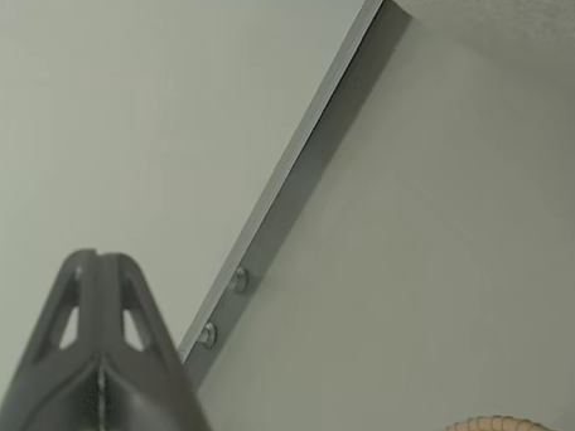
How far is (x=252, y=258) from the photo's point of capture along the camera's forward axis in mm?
904

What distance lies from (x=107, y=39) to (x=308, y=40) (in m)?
0.219

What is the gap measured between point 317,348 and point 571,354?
0.281 m

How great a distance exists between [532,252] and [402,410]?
0.187 meters

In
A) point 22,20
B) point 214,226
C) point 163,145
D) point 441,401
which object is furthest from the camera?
point 214,226

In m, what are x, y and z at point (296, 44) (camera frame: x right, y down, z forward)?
(0.009, -0.184, 0.703)

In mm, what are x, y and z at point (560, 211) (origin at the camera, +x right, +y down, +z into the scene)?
(208, -3, 582)

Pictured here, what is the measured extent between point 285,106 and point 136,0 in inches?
8.42

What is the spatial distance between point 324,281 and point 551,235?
26.4 centimetres

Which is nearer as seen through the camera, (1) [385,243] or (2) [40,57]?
(2) [40,57]

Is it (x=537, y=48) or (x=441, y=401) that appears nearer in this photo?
(x=537, y=48)

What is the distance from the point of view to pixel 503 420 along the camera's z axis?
1.316 feet

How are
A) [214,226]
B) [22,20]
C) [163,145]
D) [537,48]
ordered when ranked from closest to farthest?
[537,48]
[22,20]
[163,145]
[214,226]

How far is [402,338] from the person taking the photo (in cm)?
66.9

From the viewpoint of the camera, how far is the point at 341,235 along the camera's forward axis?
0.774 meters

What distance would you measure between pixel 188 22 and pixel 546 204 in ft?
1.174

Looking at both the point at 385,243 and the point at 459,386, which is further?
the point at 385,243

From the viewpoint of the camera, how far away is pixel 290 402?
2.541ft

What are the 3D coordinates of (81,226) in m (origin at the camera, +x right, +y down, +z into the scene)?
(-0.235, 0.013, 0.697)

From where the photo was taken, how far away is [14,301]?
708 millimetres

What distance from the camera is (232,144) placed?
731 mm

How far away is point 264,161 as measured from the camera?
0.762 meters

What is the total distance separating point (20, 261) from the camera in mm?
686
